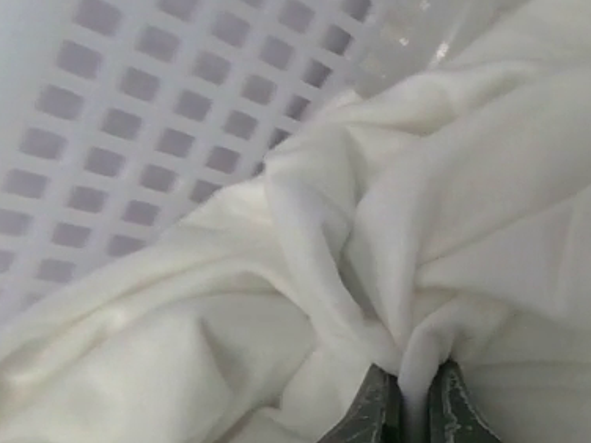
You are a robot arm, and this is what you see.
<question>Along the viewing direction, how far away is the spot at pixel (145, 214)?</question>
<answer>roughly 7.5 in</answer>
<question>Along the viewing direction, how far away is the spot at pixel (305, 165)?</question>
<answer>roughly 6.3 in</answer>
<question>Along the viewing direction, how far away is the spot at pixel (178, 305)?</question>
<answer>roughly 6.5 in</answer>
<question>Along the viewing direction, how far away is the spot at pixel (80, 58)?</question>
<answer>roughly 6.5 in</answer>
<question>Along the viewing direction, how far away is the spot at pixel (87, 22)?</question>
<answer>roughly 6.4 in</answer>
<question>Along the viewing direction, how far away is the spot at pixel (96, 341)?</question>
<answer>roughly 7.0 in</answer>
